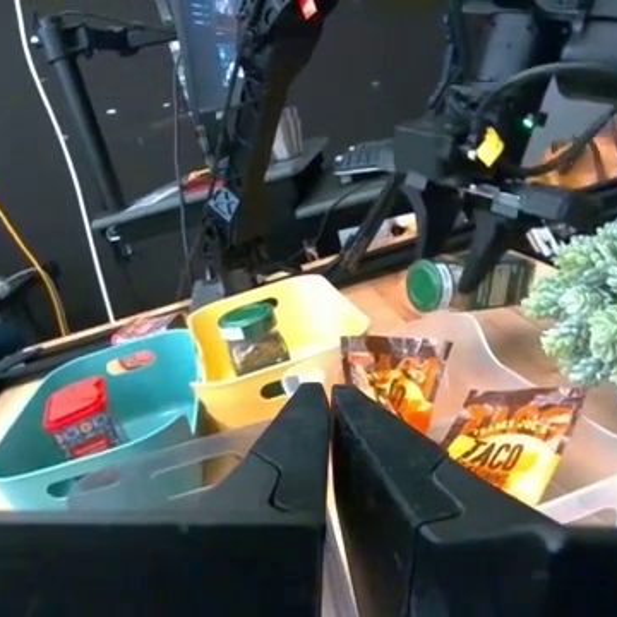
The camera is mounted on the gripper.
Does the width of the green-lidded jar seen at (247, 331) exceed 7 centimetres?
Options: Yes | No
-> No
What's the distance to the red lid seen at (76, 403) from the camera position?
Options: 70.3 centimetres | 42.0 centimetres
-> 42.0 centimetres
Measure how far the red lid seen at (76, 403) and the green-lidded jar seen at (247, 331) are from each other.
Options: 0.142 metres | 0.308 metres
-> 0.142 metres
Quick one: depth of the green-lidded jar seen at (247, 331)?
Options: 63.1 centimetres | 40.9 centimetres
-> 40.9 centimetres
